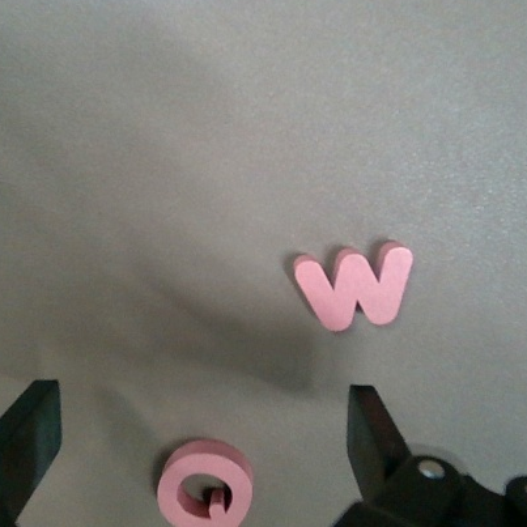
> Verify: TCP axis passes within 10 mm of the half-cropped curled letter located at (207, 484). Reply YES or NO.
NO
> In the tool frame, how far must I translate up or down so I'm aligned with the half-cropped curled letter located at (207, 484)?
down: 30 mm
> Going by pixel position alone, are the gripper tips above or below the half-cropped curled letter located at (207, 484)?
above
